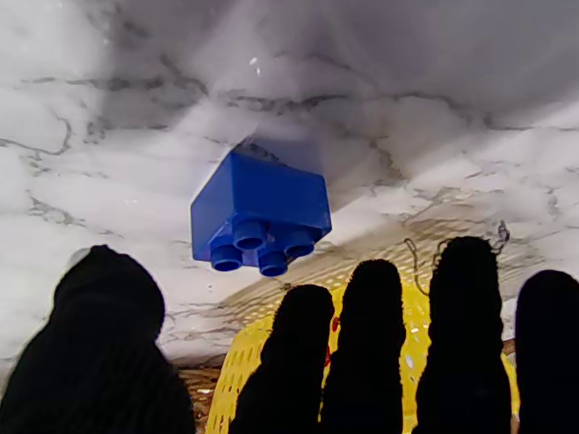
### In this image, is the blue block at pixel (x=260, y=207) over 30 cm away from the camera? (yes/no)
No.

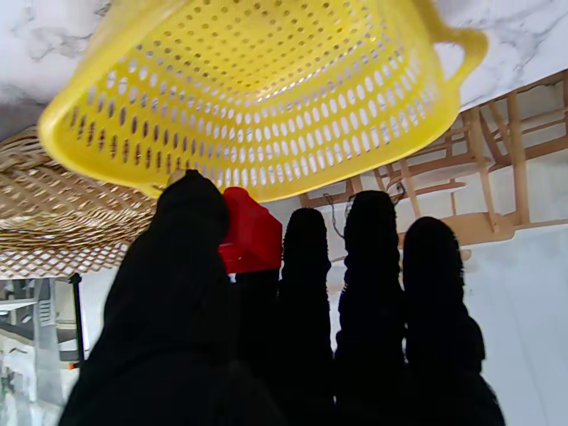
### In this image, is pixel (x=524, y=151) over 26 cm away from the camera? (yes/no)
Yes.

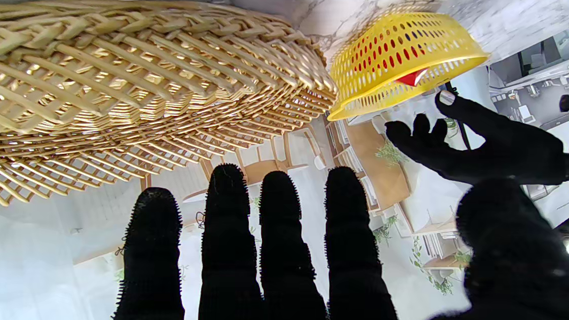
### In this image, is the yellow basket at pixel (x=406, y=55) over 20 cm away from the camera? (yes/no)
Yes.

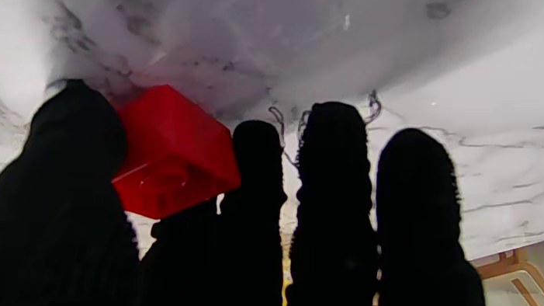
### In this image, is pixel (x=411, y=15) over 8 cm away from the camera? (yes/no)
Yes.

